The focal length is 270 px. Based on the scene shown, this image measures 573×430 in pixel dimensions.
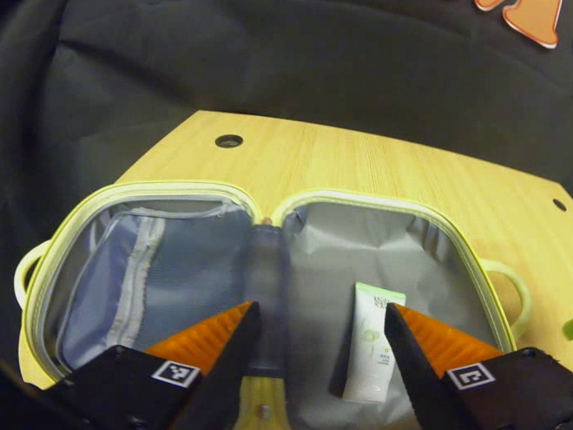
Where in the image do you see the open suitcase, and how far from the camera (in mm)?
[499,308], 170 mm

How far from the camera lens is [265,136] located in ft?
1.753

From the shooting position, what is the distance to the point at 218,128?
549 millimetres

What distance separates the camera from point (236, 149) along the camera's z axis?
1.586 ft

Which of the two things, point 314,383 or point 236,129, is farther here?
point 236,129

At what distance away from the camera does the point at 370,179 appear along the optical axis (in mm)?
443

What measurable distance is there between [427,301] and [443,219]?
11.3 centimetres

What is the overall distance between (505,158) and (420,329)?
2.122 feet

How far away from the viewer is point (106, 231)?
10.23 inches

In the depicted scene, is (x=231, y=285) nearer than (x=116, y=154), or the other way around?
(x=231, y=285)

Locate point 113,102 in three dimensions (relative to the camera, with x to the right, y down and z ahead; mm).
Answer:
(-461, -305, 500)

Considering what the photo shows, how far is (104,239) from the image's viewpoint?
9.93 inches

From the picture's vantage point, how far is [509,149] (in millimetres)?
448

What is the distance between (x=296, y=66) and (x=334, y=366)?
55.3 cm

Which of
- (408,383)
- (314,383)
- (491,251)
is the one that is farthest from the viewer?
(491,251)

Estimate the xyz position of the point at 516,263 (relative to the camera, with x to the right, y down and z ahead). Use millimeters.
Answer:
(362, 100, 291)

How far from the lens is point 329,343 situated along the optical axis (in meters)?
0.214

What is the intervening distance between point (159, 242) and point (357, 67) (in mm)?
477

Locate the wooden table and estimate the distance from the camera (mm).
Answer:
(375, 160), 494 mm
